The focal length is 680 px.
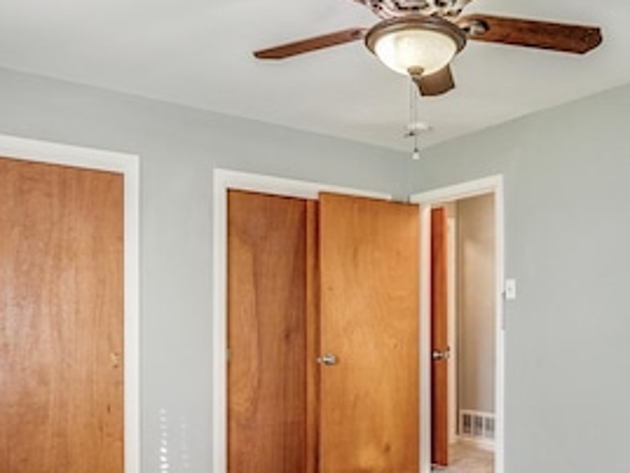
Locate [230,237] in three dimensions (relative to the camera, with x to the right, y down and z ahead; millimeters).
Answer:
(-503, 26, 4653)

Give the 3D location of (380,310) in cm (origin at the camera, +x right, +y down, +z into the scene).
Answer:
(50, 54, 490)

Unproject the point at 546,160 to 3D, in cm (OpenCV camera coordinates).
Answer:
(145, -47, 411)

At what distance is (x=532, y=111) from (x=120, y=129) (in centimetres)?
245

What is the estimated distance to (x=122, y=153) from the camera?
4284mm

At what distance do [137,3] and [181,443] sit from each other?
247 cm

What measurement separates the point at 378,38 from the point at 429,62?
0.19 meters

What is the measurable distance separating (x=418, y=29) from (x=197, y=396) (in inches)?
113

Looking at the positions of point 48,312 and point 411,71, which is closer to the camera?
point 411,71

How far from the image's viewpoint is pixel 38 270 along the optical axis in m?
4.04

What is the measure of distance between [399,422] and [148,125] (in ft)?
8.43

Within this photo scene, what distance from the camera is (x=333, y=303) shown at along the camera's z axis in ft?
15.5

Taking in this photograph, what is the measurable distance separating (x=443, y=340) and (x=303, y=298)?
139 cm

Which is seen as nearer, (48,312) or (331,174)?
(48,312)

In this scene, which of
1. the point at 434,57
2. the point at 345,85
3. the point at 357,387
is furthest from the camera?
the point at 357,387

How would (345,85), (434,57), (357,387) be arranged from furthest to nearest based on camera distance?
1. (357,387)
2. (345,85)
3. (434,57)

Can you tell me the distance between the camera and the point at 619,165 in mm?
3640

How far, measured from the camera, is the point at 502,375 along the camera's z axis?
4.30 metres

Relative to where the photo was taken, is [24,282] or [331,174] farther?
[331,174]

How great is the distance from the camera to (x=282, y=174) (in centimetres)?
478

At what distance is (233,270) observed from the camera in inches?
183

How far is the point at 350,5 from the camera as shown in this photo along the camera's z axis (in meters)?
2.98

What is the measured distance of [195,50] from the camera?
3.61 metres
